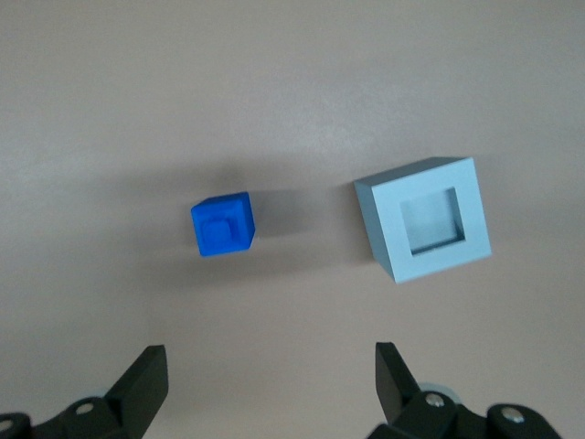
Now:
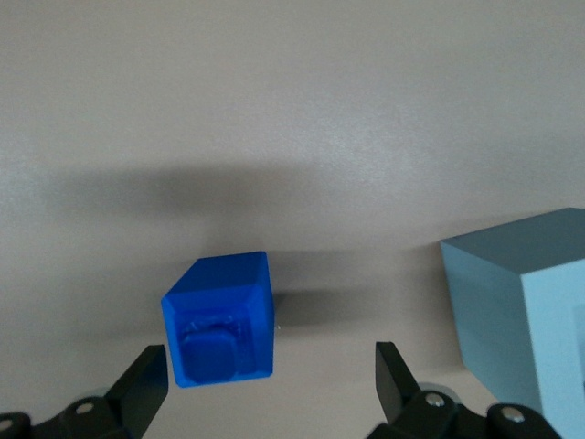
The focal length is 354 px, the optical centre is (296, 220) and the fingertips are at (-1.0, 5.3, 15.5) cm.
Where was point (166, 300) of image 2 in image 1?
[193, 210]
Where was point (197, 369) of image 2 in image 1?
[212, 241]
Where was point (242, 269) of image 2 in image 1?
[232, 196]
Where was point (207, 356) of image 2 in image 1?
[215, 235]
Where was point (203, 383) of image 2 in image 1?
[214, 253]
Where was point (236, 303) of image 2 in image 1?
[229, 208]
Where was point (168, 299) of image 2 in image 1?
[193, 210]
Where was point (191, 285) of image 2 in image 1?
[205, 203]
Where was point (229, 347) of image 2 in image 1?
[226, 230]
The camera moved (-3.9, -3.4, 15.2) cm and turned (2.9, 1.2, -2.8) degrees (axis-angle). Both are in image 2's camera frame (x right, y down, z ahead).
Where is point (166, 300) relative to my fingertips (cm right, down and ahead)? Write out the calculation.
In image 1: (193, 210)
Lens distortion: small
Corrected for the turn = (193, 210) rotated by (-2.9, -1.2, 2.8) degrees = (185, 223)
Disparity in y = 223 - 300 = -77 px
Pixels from centre = 223 - 220 = 3 px
Depth = (focal length * move down - pixels from centre * move ahead) / disparity = (354 * (-3.4) - 3 * 15.2) / (-77) = (-1203.6 - 45.6) / (-77) = -1249.2 / (-77) = 16.2 cm
Right of the camera = (x - centre x) * depth / focal length = (166 - 296) * 16.2 / 354 = -5.9 cm
Down from the camera = (y - centre y) * depth / focal length = (300 - 220) * 16.2 / 354 = 3.7 cm
Offset = (right, down, depth) - fingertips = (-5.9, 3.7, 16.2) - (-1.0, 5.3, 15.5) = (-4.9, -1.6, 0.7) cm
Between the fingers? maybe
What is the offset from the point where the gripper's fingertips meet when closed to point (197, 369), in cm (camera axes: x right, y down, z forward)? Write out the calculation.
In image 1: (212, 241)
Lens distortion: small
Corrected for the turn = (212, 241) rotated by (-2.9, -1.2, 2.8) degrees = (202, 255)
Disparity in y = 255 - 369 = -114 px
Pixels from centre = 255 - 220 = 35 px
Depth = (focal length * move down - pixels from centre * move ahead) / disparity = (354 * (-3.4) - 35 * 15.2) / (-114) = (-1203.6 - 532) / (-114) = -1735.6 / (-114) = 15.2 cm
Right of the camera = (x - centre x) * depth / focal length = (197 - 296) * 15.2 / 354 = -4.3 cm
Down from the camera = (y - centre y) * depth / focal length = (369 - 220) * 15.2 / 354 = 6.4 cm
Offset = (right, down, depth) - fingertips = (-4.3, 6.4, 15.2) - (-1.0, 5.3, 15.5) = (-3.3, 1.1, -0.3) cm
Between the fingers? maybe
